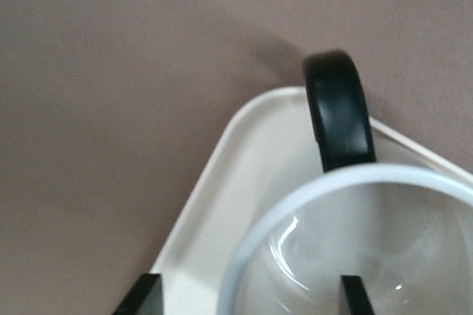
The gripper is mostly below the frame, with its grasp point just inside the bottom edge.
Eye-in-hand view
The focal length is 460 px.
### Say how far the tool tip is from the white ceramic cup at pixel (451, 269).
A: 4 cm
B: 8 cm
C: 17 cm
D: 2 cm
B

